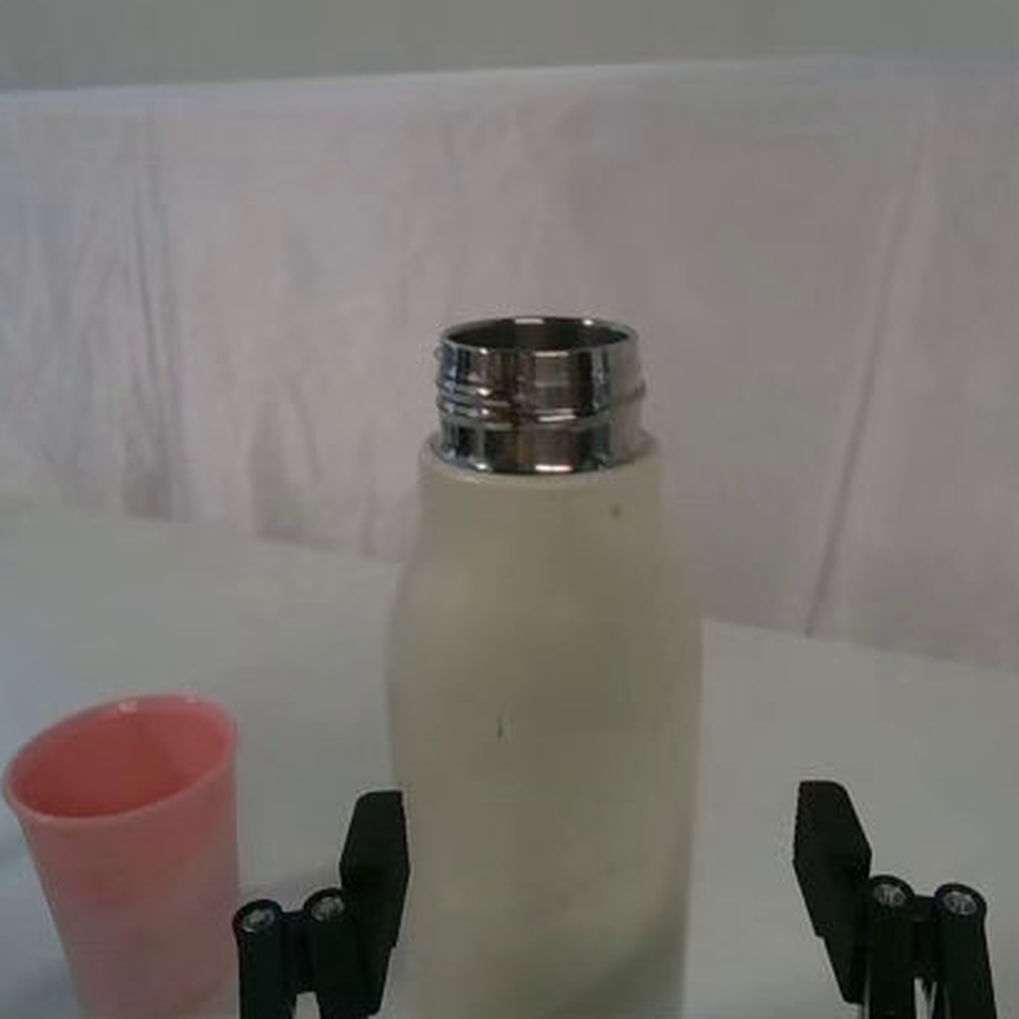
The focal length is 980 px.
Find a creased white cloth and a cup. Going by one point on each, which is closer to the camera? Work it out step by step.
Creased white cloth: pixel (995, 327), depth ≈ 51.9 cm
Cup: pixel (160, 905), depth ≈ 29.1 cm
Compare the depths: 29.1 < 51.9
Answer: cup
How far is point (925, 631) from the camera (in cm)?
58.1
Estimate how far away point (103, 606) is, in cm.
59.5
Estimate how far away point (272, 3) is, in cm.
90.3
